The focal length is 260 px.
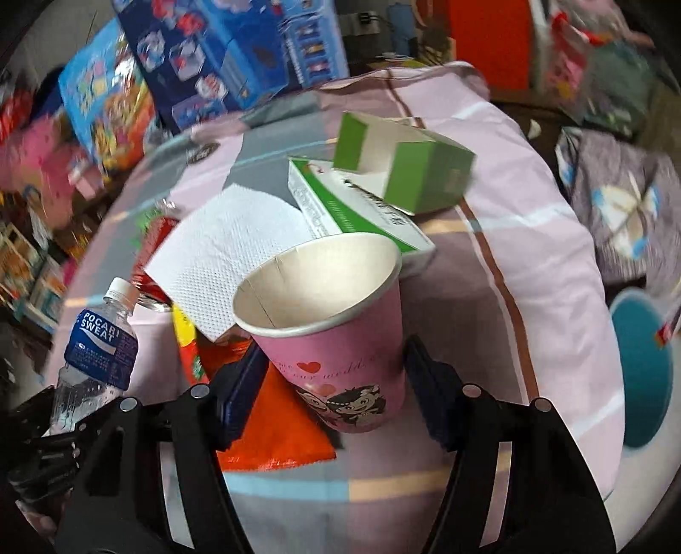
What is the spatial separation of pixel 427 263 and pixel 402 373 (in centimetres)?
12.5

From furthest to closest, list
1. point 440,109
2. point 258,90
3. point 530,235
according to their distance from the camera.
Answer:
1. point 258,90
2. point 440,109
3. point 530,235

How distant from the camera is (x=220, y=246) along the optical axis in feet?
0.642

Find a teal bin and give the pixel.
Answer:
[643, 376]

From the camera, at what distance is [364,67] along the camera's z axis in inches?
21.57

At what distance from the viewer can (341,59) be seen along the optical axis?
0.353m

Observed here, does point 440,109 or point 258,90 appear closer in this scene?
point 440,109

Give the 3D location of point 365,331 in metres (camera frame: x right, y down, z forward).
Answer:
(0.009, 0.018, 0.083)

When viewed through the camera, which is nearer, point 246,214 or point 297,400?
point 297,400

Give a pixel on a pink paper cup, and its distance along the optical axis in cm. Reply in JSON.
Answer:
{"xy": [337, 333], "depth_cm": 7.9}

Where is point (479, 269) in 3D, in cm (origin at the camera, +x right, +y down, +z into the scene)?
(12.3, -0.4, 20.3)

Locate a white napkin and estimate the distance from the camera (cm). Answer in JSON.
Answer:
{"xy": [230, 248], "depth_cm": 19.6}

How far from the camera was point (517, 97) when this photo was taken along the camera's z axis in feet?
1.207

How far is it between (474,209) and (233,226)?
23.6 cm

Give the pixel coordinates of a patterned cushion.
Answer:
(626,209)

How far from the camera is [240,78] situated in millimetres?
371

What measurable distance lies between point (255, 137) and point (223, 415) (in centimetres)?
47.1

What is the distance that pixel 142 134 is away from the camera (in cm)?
49.0

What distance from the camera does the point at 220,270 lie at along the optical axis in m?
0.179

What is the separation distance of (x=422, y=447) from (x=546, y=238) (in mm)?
221

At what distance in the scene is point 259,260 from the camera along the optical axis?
19.3 cm
